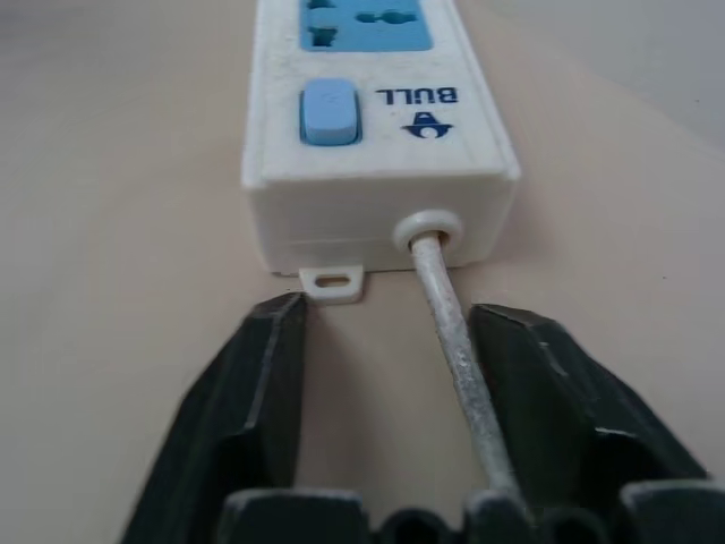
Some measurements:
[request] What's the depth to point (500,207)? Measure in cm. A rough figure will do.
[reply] 10 centimetres
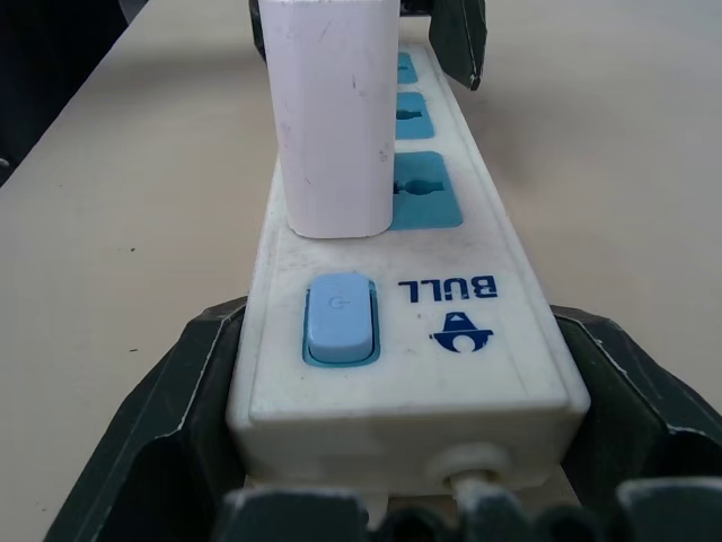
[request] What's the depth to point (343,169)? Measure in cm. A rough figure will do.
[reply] 8 centimetres
